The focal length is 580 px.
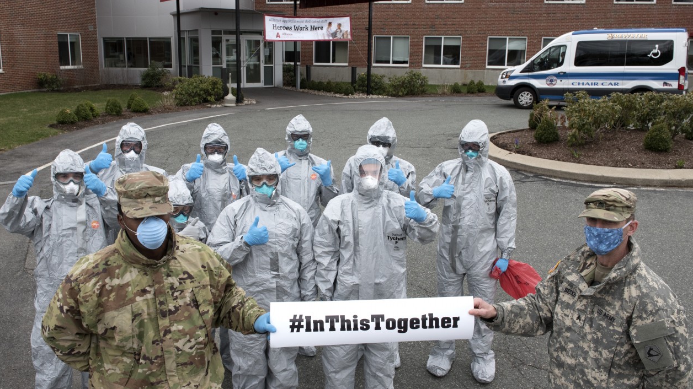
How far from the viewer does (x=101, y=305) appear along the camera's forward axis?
9.00 ft

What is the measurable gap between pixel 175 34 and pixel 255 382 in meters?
27.5

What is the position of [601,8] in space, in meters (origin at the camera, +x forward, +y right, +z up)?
(28.16, 12.23, 8.93)

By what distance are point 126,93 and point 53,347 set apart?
24.6 metres

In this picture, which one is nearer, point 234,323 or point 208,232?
point 234,323

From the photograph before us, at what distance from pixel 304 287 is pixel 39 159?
10.5 meters

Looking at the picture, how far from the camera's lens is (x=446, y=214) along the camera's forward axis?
17.5 ft

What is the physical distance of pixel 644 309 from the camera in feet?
9.22

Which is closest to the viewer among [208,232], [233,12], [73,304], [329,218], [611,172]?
[73,304]

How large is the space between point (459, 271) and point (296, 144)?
2.03m

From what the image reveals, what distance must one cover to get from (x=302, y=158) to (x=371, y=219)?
1.76m

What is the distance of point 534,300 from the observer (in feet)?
11.2

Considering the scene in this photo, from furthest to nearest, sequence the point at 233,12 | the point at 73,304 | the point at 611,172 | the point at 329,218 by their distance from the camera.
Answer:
the point at 233,12, the point at 611,172, the point at 329,218, the point at 73,304

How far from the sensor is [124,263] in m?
2.78

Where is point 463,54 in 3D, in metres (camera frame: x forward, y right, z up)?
(29.89, 5.95, 7.14)

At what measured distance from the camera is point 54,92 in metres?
25.2

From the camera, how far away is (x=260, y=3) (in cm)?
3017

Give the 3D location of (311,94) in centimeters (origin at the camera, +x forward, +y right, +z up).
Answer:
(2648, -159, 455)

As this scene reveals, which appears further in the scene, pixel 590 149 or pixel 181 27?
pixel 181 27

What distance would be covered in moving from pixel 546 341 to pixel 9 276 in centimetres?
616

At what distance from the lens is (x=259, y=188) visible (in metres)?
4.43

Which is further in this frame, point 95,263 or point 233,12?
point 233,12

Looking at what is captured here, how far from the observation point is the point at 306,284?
4.55 meters
